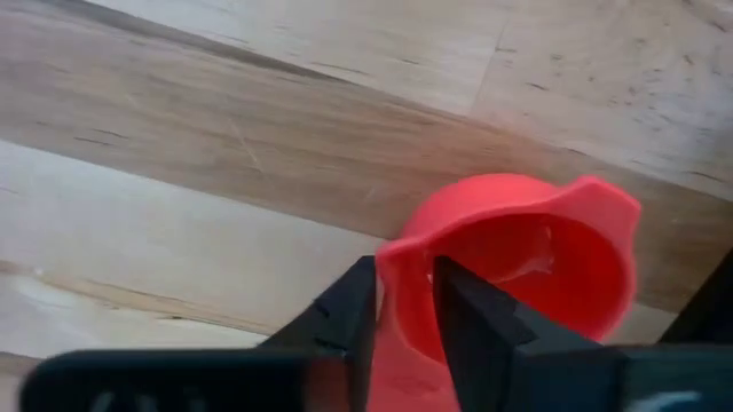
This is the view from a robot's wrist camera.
Operator: Tell me how far into the scene the point at (361,64) sits, measured from the camera. I need it in centimetres. Just the number.
Robot: 10.1
Operator: Tell me how far into the scene the point at (401,250) sits, measured from the camera. I need it in centimetres. Just the number.
Robot: 9.1
Operator: Tell me how far into the scene the point at (325,115) sits, measured from the camera. I need it in centimetres. Just the number.
Robot: 10.6
Operator: Tell me how far into the scene the point at (621,24) sits, measured from the camera. I need it in centimetres. Just the number.
Robot: 9.7
Operator: Tell me how far into the scene the point at (556,346) sits, measured from the camera. I need it in centimetres. Just the number.
Robot: 5.8
Operator: Tell me how far into the scene the point at (683,110) sits, measured from the camera. I need it in centimetres. Just the number.
Robot: 10.6
